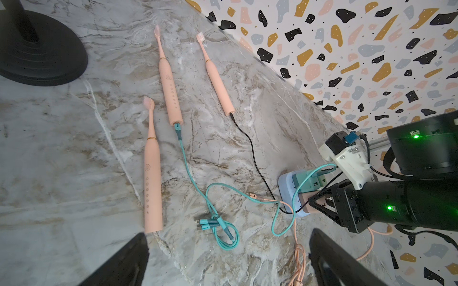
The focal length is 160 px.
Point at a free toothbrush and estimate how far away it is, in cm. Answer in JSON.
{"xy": [153, 193], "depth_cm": 24.0}
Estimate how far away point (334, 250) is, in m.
0.07
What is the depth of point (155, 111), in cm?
30.3
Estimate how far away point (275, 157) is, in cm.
42.0
